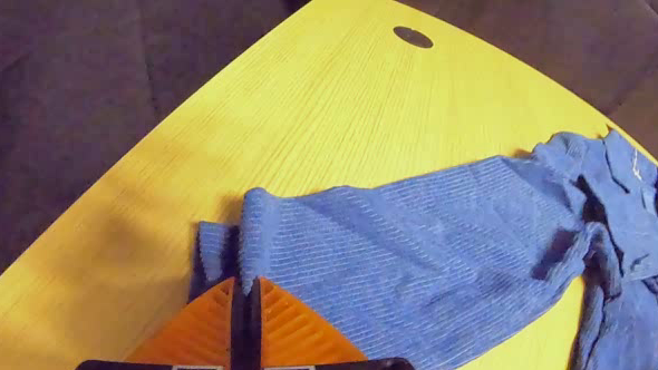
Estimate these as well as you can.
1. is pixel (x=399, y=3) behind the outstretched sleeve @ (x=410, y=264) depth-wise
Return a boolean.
True
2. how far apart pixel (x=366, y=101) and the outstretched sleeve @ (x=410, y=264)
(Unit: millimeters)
Roughly 173 mm in a straight line.
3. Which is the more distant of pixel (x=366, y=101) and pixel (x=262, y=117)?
Pixel (x=366, y=101) sits farther back.
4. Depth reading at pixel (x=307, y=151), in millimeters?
Maybe 252 mm.
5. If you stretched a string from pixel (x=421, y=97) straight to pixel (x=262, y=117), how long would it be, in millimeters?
The distance is about 172 mm.
